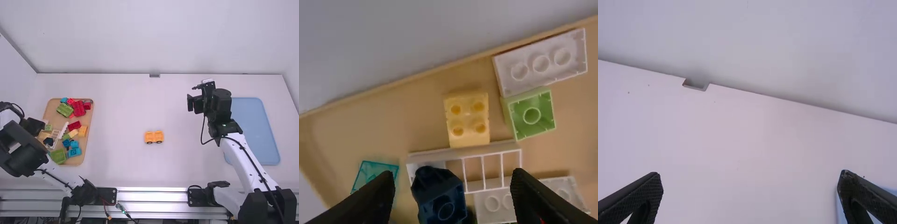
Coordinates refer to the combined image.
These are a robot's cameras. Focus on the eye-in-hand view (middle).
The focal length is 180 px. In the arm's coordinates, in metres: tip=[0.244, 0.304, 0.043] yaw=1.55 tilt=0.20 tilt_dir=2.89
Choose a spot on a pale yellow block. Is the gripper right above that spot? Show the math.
Pale yellow block: pixel (468, 119)
Where the gripper would land: (450, 141)
Gap right in the image ≈ 0.015 m
Gap up in the image ≈ 0.018 m
Image right, in the arm's axes = (cos(yaw), sin(yaw)) = (cos(1.55), sin(1.55)) = (0.021, 1.000)
Image up, in the arm's axes = (-sin(yaw), cos(yaw)) = (-1.000, 0.021)
Move = gap right · image right + gap up · image up = 0.015 · (0.021, 1.000) + 0.018 · (-1.000, 0.021) = (-0.018, 0.015) m
Target = tip + move = (0.244, 0.304) + (-0.018, 0.015) = (0.226, 0.319) m
Distance to move = √((-0.018)² + 0.015²) = 0.023 m
Lined up (within 0.02 m)? 0.023 ≥ 0.02, so no
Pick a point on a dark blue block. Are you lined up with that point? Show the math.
Dark blue block: pixel (441, 196)
Where the gripper would land: (450, 141)
Gap right in the image ≈ -0.006 m
Gap up in the image ≈ -0.031 m
Image right, in the arm's axes = (cos(yaw), sin(yaw)) = (cos(1.55), sin(1.55)) = (0.021, 1.000)
Image up, in the arm's axes = (-sin(yaw), cos(yaw)) = (-1.000, 0.021)
Move = gap right · image right + gap up · image up = -0.006 · (0.021, 1.000) + (-0.031) · (-1.000, 0.021) = (0.031, -0.007) m
Target = tip + move = (0.244, 0.304) + (0.031, -0.007) = (0.275, 0.297) m
Distance to move = √(0.031² + (-0.007)²) = 0.032 m
Lined up (within 0.02 m)? 0.032 ≥ 0.02, so no
